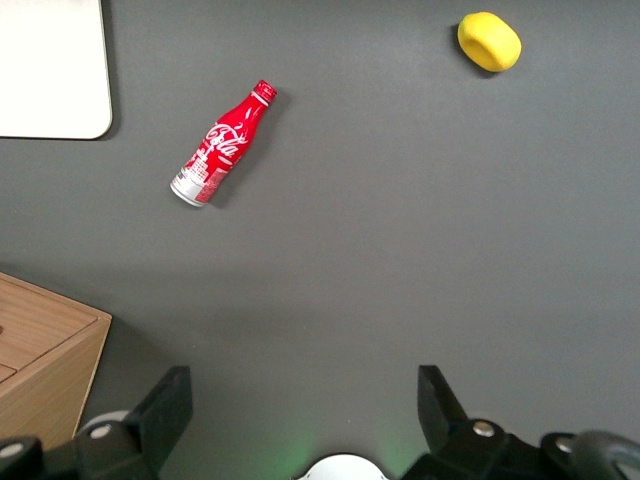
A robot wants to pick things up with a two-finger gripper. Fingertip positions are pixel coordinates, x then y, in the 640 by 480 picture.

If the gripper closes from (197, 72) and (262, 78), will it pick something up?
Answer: No

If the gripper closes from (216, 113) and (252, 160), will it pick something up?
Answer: Yes

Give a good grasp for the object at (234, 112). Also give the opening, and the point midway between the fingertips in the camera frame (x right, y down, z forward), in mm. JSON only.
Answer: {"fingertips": [[208, 126], [249, 160]], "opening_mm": 70, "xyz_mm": [-129, -130, 517]}

